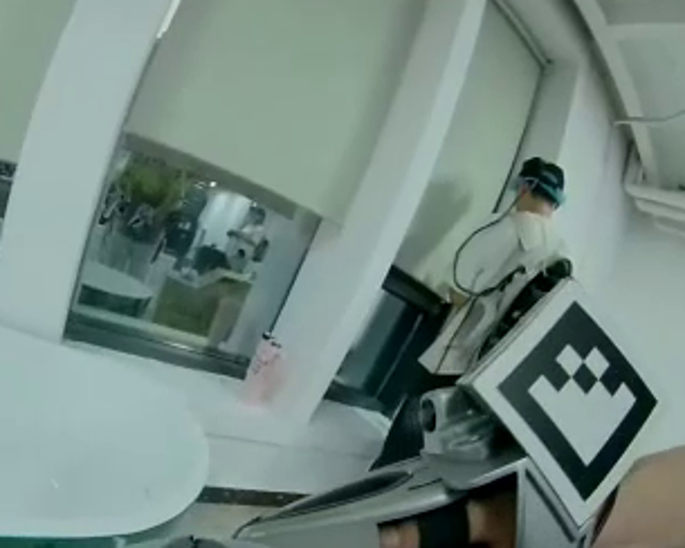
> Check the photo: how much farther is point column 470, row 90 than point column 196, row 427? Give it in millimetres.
Roughly 877 millimetres farther from the camera.
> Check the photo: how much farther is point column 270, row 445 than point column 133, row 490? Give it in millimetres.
Roughly 544 millimetres farther from the camera.
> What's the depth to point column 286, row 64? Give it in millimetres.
1046 millimetres from the camera.
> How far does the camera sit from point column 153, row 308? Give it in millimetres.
Maybe 1143 millimetres.
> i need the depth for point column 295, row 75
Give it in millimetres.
The camera is 1071 millimetres from point column 295, row 75.
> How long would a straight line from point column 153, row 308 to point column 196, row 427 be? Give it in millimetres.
About 666 millimetres apart.
